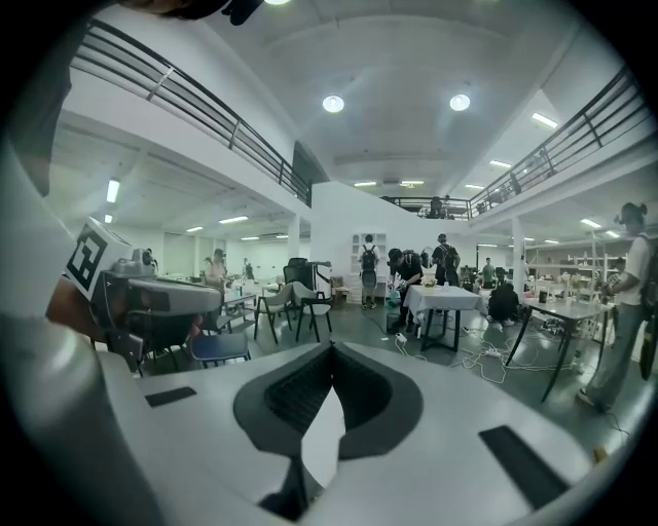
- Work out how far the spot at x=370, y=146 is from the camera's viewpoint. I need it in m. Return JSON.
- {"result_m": 5.58}
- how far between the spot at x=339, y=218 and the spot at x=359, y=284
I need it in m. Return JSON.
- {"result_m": 2.07}
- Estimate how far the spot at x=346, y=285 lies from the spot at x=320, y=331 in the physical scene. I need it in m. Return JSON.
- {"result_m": 2.12}
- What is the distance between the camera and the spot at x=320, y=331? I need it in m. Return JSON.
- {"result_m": 2.38}
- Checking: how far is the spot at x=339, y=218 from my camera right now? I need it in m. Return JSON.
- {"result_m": 4.64}
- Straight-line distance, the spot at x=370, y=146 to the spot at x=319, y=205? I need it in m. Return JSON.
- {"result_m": 3.79}
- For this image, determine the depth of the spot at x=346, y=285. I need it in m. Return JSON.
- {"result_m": 4.35}
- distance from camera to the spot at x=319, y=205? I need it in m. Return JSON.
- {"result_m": 4.90}
